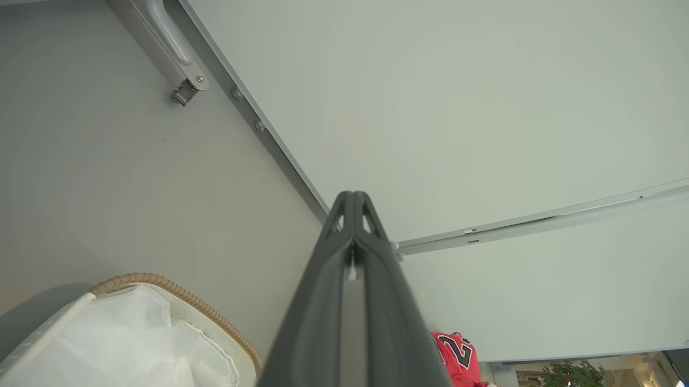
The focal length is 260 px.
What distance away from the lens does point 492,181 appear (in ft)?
2.390

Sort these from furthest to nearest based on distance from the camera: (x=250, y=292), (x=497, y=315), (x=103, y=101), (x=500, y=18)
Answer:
(x=497, y=315)
(x=250, y=292)
(x=500, y=18)
(x=103, y=101)

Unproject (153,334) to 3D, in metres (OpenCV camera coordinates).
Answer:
(-0.273, 0.215, 0.361)

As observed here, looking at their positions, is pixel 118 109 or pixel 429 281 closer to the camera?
pixel 118 109

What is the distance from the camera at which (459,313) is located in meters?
1.141

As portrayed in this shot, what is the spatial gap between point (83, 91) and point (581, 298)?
156.4 centimetres

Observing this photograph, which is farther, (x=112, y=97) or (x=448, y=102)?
(x=448, y=102)

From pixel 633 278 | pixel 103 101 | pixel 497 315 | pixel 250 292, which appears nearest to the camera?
pixel 103 101

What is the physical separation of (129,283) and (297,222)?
0.561m

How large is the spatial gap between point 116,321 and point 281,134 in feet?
1.767

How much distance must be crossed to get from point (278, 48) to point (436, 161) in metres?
0.489

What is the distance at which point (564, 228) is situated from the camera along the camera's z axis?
30.86 inches

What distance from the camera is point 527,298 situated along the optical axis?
100.9 centimetres

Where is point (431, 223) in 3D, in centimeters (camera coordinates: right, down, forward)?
(28.6, 12.9, 85.8)

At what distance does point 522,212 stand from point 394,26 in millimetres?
640

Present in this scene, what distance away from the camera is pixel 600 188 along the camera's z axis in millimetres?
683

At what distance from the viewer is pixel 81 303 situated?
0.239m

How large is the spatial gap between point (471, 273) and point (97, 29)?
123.5 centimetres

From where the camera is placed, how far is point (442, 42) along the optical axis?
1.780 ft

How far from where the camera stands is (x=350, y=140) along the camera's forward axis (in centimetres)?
71.8

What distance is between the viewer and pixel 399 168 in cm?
74.9

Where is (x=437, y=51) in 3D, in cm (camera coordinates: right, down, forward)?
(19.9, -28.5, 55.5)

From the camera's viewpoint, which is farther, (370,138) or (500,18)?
(370,138)
